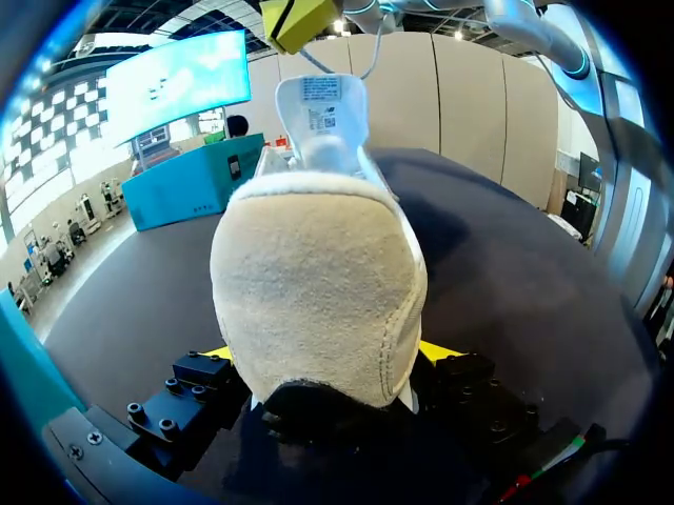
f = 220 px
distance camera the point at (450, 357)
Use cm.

7.2 centimeters

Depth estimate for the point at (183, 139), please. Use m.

2.341 meters

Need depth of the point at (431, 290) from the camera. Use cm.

17.6 centimeters

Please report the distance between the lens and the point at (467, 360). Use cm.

6.7 centimeters

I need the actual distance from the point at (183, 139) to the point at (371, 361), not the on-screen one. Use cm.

362.4 centimeters

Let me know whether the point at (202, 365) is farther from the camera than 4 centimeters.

yep

